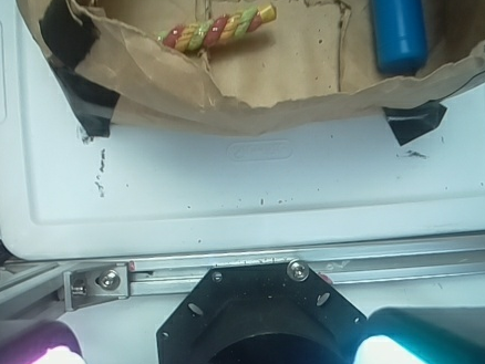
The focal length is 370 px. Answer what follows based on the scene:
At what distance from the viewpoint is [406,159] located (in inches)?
11.19

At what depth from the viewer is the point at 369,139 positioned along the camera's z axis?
0.933 feet

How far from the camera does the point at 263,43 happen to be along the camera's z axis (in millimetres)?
283

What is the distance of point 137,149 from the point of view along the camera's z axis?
27.6cm

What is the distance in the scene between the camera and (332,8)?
0.950 feet

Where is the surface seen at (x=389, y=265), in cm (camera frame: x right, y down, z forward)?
(11.1, 6.2, 27.7)

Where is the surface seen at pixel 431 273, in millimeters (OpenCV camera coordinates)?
(143, 69, 277)

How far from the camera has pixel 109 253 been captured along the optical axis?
26.5 cm

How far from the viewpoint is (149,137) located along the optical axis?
0.911 feet

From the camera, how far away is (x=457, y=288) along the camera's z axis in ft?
0.92

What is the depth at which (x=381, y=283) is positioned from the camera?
277 mm
